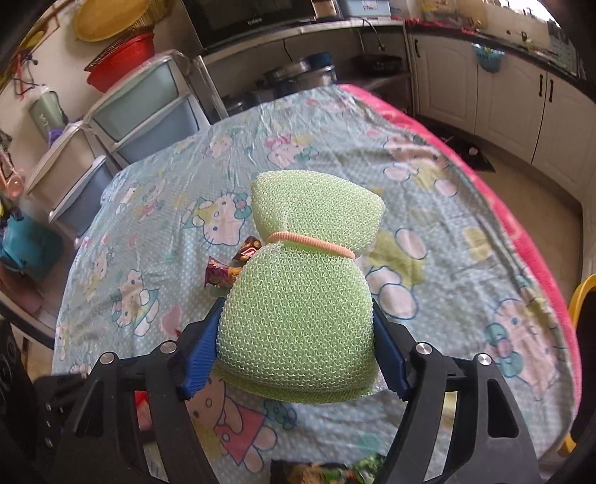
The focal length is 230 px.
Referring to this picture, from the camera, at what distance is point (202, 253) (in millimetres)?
249

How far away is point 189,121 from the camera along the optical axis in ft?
2.098

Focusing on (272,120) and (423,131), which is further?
(272,120)

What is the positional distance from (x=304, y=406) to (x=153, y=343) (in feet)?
0.550

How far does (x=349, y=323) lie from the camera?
9.1 cm

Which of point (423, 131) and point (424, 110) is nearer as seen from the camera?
point (423, 131)

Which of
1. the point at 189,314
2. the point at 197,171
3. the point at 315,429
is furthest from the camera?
the point at 197,171

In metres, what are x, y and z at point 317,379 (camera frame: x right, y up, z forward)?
(0.009, -0.056, 0.082)

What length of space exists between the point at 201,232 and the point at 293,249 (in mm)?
209

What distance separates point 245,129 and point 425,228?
0.413 meters

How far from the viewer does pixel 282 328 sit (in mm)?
89

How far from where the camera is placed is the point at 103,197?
518mm

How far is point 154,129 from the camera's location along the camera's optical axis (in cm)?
56.6

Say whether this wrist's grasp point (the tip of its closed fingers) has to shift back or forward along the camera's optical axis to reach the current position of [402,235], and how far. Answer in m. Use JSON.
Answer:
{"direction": "forward", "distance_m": 0.064}

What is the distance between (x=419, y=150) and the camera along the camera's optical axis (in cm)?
24.6

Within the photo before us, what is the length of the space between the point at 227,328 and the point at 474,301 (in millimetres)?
177

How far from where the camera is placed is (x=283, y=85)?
810 millimetres

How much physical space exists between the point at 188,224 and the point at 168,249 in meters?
0.045

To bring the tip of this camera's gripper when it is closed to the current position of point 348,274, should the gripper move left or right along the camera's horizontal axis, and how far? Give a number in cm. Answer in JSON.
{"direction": "right", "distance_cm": 2.2}

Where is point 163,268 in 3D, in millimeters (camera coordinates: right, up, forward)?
(-167, -31, 253)

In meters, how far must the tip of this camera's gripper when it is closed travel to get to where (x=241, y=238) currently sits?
0.137

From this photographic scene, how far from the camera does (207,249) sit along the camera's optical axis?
250mm

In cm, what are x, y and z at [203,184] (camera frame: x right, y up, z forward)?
(-15.3, 9.9, 34.8)

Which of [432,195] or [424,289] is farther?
[432,195]

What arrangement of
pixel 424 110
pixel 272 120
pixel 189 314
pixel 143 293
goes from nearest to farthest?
pixel 189 314, pixel 143 293, pixel 272 120, pixel 424 110

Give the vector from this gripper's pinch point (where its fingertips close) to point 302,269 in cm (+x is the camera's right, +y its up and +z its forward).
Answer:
(0.2, 2.6, -3.1)

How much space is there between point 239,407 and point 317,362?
0.107 m
